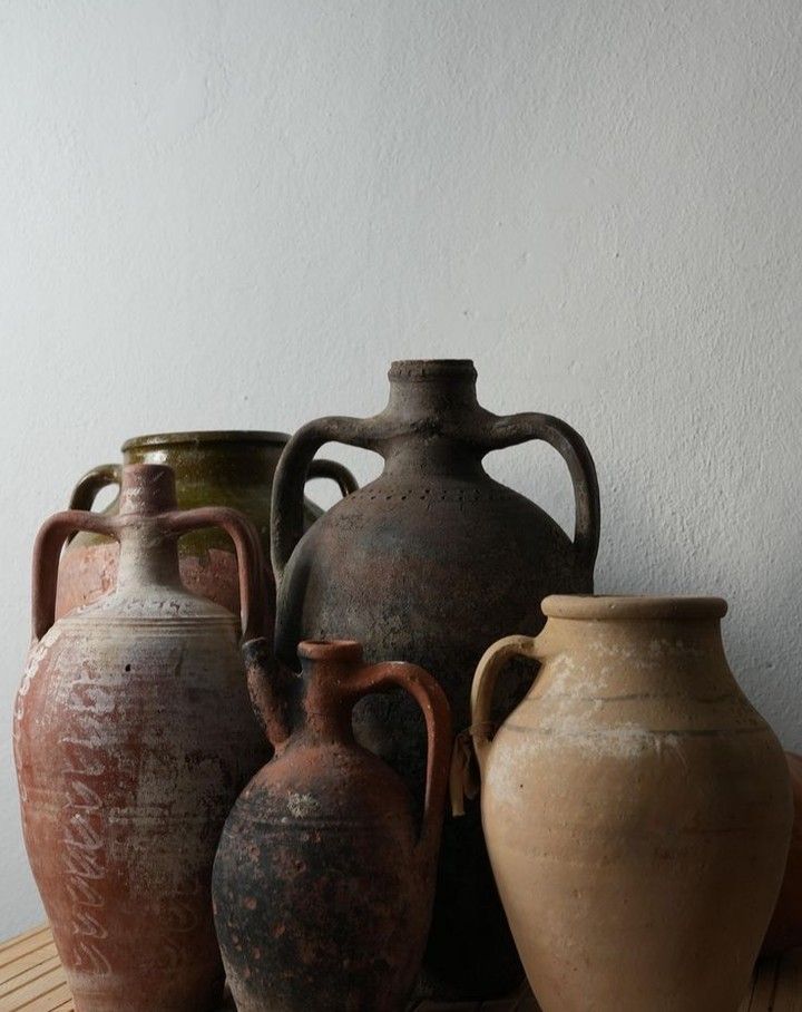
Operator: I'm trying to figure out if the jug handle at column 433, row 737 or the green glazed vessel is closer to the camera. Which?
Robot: the jug handle
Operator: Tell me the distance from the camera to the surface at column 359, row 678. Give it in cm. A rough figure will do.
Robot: 143 centimetres
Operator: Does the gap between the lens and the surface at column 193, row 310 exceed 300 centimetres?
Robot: no
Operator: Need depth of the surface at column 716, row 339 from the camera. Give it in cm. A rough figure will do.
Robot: 175 centimetres
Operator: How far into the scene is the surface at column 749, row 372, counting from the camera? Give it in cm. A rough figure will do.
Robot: 174 centimetres
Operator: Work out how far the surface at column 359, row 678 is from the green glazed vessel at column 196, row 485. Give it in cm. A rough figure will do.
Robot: 34 centimetres
